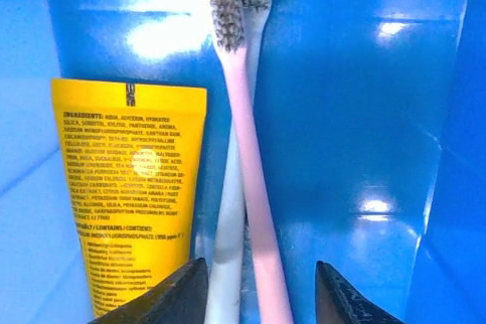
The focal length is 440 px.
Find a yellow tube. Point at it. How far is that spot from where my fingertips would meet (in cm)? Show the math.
Where the fingertips would meet: at (259, 270), depth ~ 14.9 cm
Yellow tube: at (129, 125), depth ~ 13.3 cm
Forward = object depth - fingertip depth = 13.3 - 14.9 = -1.6 cm
Right of the fingertips ~ -3.9 cm
Down from the fingertips ~ -4.6 cm
Total distance = sqrt(forward**2 + right**2 + down**2) = sqrt((-1.6)**2 + (-3.9)**2 + (-4.6)**2) = 6.2 cm
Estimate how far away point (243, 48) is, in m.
0.127
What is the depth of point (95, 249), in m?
0.141
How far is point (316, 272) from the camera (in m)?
0.145
